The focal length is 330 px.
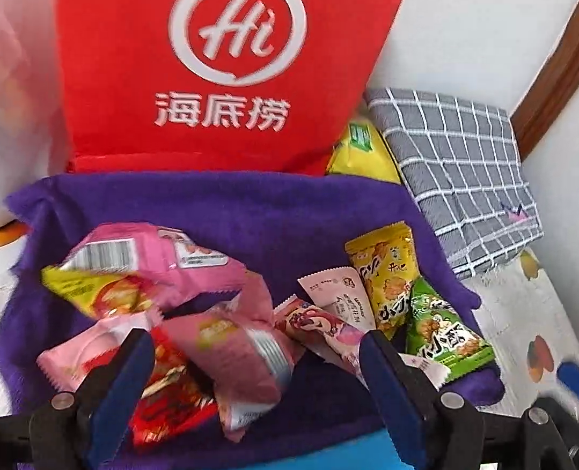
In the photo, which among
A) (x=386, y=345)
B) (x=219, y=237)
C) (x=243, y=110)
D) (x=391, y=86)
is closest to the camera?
(x=386, y=345)

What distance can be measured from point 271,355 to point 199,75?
173mm

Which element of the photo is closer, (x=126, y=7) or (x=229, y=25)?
(x=126, y=7)

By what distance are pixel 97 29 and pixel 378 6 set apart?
0.590 feet

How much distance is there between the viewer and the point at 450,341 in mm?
204

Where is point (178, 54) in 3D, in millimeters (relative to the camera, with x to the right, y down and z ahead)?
(-65, -112, 173)

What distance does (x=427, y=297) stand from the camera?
22.9 centimetres

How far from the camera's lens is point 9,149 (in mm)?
162

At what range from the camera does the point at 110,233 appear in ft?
0.497

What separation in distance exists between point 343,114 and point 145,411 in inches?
9.79

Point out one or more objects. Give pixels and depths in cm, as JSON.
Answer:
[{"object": "purple towel", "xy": [220, 214], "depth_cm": 26.7}]

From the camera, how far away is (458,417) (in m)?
0.065

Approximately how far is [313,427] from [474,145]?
0.422 metres

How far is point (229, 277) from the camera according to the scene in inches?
6.85

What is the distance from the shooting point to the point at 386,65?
0.352 metres

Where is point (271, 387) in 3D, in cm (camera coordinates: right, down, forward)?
(-0.7, 7.4, 14.8)

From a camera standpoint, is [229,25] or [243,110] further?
[243,110]

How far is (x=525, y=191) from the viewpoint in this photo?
45.8cm
